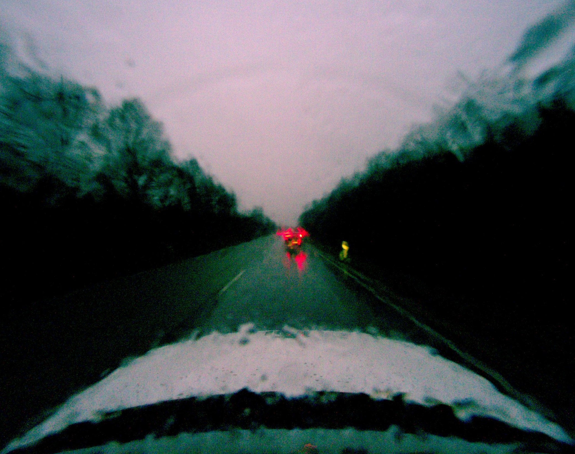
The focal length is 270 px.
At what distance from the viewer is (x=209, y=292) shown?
21.7ft

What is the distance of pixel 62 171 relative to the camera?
15614mm

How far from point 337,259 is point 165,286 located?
30.2ft

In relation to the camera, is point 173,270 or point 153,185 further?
point 153,185

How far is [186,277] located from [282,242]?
14.8 metres

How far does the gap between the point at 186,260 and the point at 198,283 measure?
7281 mm

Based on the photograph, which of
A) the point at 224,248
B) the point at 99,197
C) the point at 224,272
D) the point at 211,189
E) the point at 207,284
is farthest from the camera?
the point at 211,189

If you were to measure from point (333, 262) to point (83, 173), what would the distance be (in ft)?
46.6

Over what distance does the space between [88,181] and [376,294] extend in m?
16.9

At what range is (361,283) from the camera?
7600 millimetres

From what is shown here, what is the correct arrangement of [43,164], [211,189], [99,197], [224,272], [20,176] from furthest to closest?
[211,189]
[43,164]
[99,197]
[20,176]
[224,272]

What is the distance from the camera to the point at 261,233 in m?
64.7

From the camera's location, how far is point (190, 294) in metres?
6.52

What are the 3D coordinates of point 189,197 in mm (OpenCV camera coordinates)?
(-11309, -3361, 30851)

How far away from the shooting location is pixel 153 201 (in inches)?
835

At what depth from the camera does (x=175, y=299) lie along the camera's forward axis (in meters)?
6.00

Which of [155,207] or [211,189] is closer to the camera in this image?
[155,207]

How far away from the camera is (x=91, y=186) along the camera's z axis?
15258 millimetres

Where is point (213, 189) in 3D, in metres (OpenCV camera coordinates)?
(-11.13, -5.51, 40.29)

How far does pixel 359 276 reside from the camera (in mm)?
9053

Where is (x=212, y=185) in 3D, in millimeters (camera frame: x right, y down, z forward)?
(-11260, -6147, 40174)

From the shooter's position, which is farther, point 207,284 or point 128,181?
point 128,181

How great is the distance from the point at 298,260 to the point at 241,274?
47.7 feet
